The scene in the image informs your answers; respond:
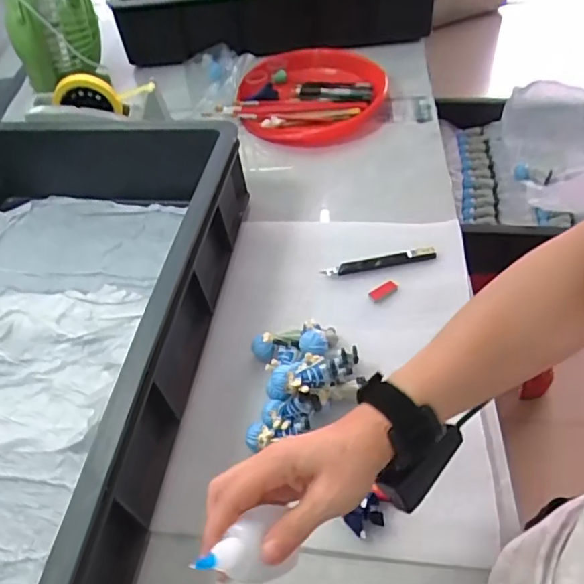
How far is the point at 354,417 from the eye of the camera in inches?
13.86

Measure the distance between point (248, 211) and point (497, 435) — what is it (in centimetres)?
45.0

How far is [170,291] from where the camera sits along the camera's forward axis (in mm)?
529

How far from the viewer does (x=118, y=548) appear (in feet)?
1.468

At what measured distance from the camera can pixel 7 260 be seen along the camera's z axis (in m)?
0.723

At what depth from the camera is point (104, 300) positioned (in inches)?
25.92

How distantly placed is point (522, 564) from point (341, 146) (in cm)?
59.7

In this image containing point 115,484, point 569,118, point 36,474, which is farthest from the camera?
point 569,118

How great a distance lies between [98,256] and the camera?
715mm

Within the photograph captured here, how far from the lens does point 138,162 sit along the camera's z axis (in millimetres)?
726

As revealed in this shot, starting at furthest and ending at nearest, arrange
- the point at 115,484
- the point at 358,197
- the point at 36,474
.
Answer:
1. the point at 358,197
2. the point at 36,474
3. the point at 115,484

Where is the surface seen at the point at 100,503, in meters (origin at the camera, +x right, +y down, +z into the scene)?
(-0.141, 0.155, 0.394)

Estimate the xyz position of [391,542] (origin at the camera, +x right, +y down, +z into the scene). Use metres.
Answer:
(0.084, 0.211, 0.452)

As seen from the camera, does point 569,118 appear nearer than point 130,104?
No

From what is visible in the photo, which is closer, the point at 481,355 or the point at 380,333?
the point at 481,355

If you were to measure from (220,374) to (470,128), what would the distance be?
78.9 cm

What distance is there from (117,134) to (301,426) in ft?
1.480

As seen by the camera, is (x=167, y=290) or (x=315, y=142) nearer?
(x=167, y=290)

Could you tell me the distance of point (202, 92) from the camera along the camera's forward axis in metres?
1.008

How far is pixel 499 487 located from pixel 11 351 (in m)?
0.537

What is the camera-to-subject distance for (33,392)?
0.578 m

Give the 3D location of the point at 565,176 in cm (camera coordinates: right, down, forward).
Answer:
(48.5, -20.5, 95.2)

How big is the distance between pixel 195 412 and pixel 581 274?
0.378 m
